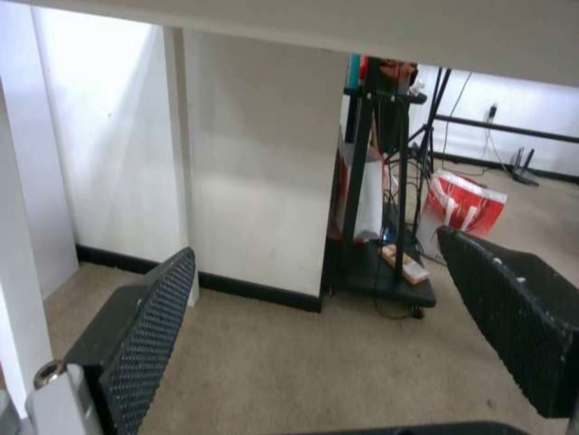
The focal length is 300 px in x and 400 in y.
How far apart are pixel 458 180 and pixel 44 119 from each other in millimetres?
1519

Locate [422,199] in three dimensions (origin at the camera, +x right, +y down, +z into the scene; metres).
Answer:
(0.686, -0.098, 1.547)

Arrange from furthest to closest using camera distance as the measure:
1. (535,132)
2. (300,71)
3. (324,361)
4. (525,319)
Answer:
1. (535,132)
2. (324,361)
3. (300,71)
4. (525,319)

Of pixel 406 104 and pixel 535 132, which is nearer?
pixel 406 104

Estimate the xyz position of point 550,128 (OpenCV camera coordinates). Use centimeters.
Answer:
(233.9, -65.8, 265.5)

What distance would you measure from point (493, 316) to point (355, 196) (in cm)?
92.5

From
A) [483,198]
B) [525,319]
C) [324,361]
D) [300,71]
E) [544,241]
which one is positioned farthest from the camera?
[544,241]

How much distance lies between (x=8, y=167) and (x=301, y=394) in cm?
68.7

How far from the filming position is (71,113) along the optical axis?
887 mm

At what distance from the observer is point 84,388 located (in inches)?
2.64

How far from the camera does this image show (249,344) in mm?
883

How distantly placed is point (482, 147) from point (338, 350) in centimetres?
261.8

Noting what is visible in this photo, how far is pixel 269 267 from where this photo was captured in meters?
0.99

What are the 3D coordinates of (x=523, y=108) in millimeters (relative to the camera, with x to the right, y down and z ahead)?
(2080, -785, 2627)

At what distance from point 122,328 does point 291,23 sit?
19.9 cm

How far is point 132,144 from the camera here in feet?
2.96

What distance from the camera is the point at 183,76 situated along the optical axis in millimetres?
798

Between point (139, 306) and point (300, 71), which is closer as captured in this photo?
point (139, 306)

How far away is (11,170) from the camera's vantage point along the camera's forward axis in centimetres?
35.1

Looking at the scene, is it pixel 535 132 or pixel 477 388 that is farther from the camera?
pixel 535 132

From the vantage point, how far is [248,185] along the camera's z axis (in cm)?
90.0

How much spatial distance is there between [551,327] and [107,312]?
0.11m

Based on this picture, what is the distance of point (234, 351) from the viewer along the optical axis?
85.8 cm
